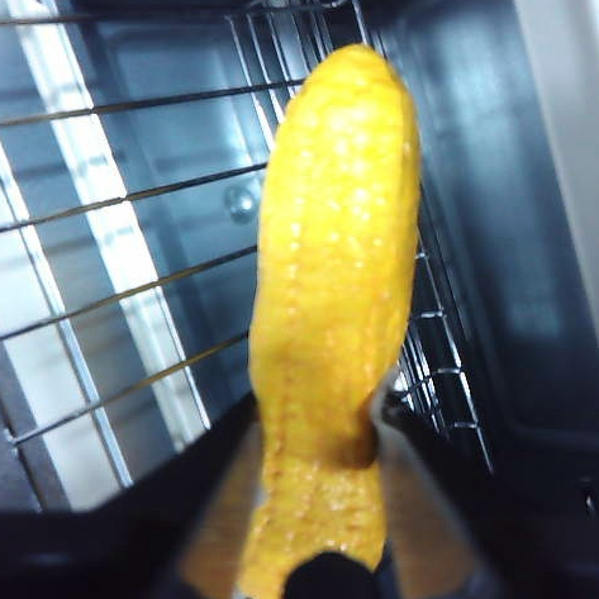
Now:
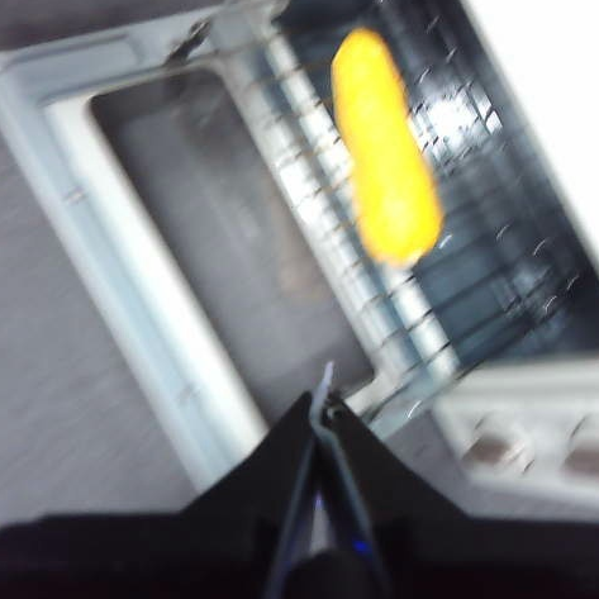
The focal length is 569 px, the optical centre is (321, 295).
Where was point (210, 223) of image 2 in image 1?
out of view
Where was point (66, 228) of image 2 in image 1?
out of view
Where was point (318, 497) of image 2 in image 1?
on the gripper
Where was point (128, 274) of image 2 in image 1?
out of view
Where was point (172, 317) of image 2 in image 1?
out of view
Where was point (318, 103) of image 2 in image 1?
[118, 169]
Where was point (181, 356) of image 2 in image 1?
out of view
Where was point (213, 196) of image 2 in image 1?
out of view
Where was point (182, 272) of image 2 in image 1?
out of view
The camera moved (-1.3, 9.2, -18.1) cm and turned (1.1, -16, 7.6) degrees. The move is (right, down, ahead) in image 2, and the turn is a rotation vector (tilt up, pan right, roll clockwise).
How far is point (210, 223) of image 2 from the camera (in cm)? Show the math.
Match in image 1: out of view, so can't triangulate
Depth ~ 37.0 cm
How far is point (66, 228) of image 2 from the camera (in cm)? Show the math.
Match in image 1: out of view, so can't triangulate
Depth ~ 29.5 cm
